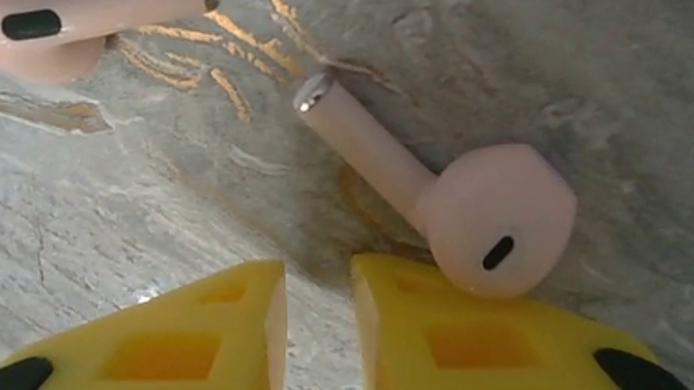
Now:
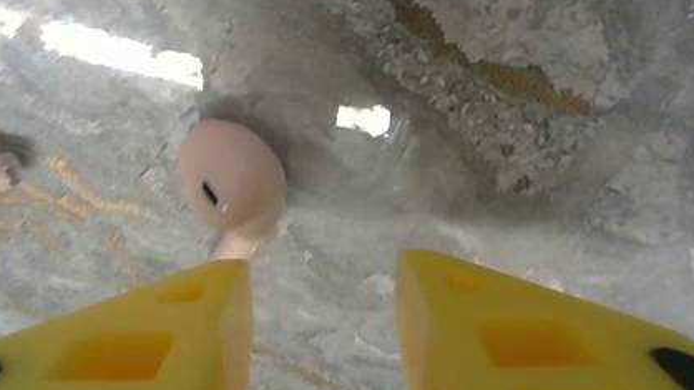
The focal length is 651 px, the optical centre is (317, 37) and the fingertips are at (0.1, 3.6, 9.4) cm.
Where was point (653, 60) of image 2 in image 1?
out of view
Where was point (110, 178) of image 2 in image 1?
[345, 21]
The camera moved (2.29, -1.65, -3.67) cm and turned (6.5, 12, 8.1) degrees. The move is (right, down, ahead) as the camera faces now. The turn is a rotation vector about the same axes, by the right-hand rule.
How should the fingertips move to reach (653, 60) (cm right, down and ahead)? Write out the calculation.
In image 1: out of view, so can't triangulate
Estimated depth ≈ 8.8 cm
Right of the camera = (x - centre x) * depth / focal length = (653 - 317) * 8.8 / 651 = 4.5 cm
Down from the camera = (y - centre y) * depth / focal length = (60 - 37) * 8.8 / 651 = 0.3 cm
From the fingertips = (right, down, depth) - fingertips = (4.5, 0.3, 8.8) - (0.1, 3.6, 9.4) = (4.4, -3.3, -0.6) cm
Would the fingertips close on that exact spot? no
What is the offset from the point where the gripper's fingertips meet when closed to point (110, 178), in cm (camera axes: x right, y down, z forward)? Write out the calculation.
In image 1: (345, 21)
Lens distortion: small
Corrected for the turn = (345, 21) rotated by (-6.5, -12, -8.1) degrees = (211, 101)
Disparity in x = 211 - 110 = 101 px
Pixels from centre = 211 - 317 = -106 px
Depth = (focal length * move right - pixels from centre * move ahead) / disparity = (651 * 2.29 - (-106) * (-3.67)) / 101 = (1490.79 - 389.02) / 101 = 1101.77 / 101 = 10.9 cm
Right of the camera = (x - centre x) * depth / focal length = (110 - 317) * 10.9 / 651 = -3.5 cm
Down from the camera = (y - centre y) * depth / focal length = (178 - 37) * 10.9 / 651 = 2.4 cm
From the fingertips = (right, down, depth) - fingertips = (-3.5, 2.4, 10.9) - (0.1, 3.6, 9.4) = (-3.6, -1.2, 1.5) cm
Would the fingertips close on that exact spot? no
